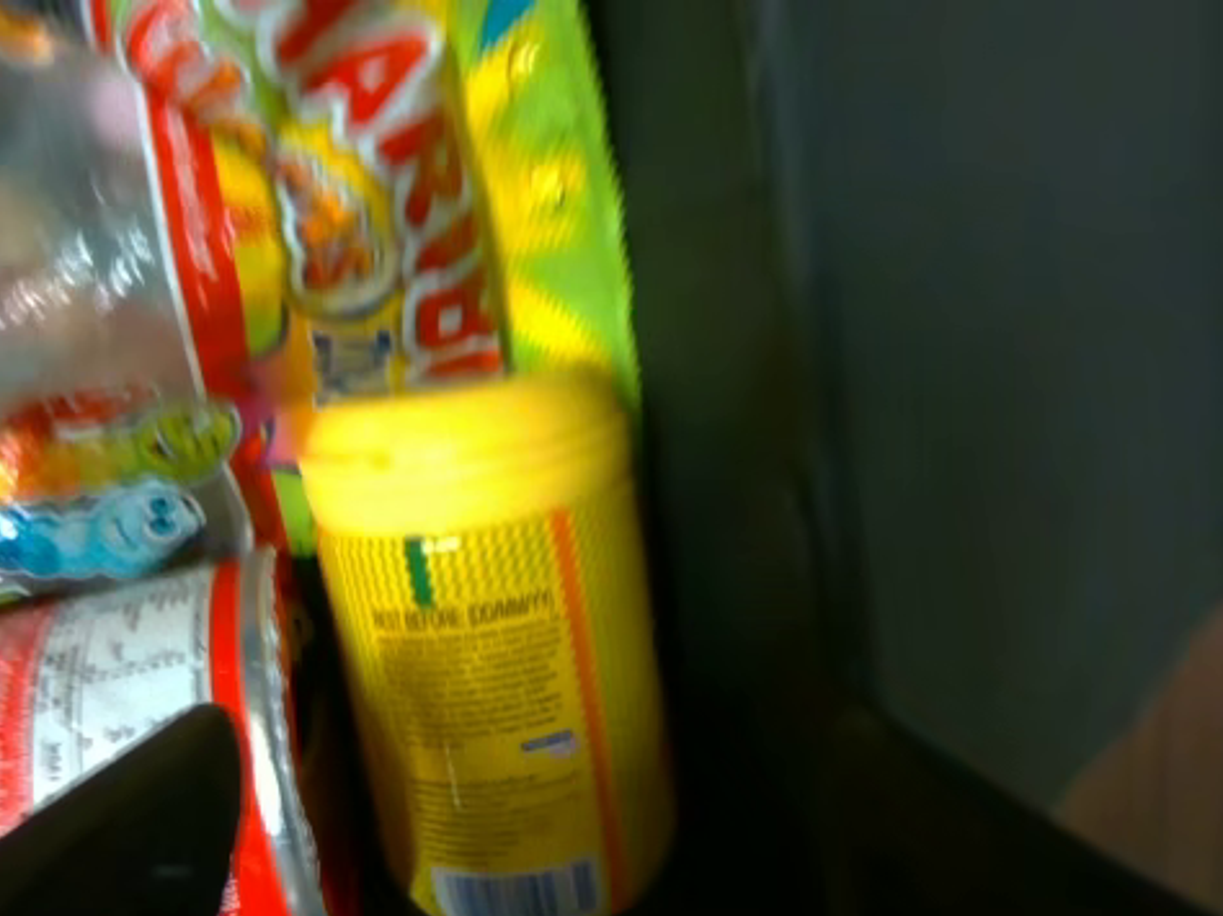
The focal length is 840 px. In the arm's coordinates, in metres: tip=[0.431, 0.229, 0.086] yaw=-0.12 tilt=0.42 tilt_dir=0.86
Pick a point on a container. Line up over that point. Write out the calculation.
Container: pixel (468, 481)
Where the gripper would land: (469, 675)
Offset right in the picture ≈ 0.000 m
Offset up in the picture ≈ 0.029 m
Picture right, in the arm's axes = (cos(yaw), sin(yaw)) = (cos(-0.12), sin(-0.12)) = (0.993, -0.120)
Picture up, in the arm's axes = (-sin(yaw), cos(yaw)) = (0.120, 0.993)
Move = offset right × picture right + offset up × picture up = 0.000 × (0.993, -0.120) + 0.029 × (0.120, 0.993) = (0.003, 0.029) m
Target = tip + move = (0.431, 0.229) + (0.003, 0.029) = (0.434, 0.258) m
Length of the move = √(0.003² + 0.029²) = 0.029 m
Lined up before the move (within 0.02 m)? 0.029 ≥ 0.02, so no
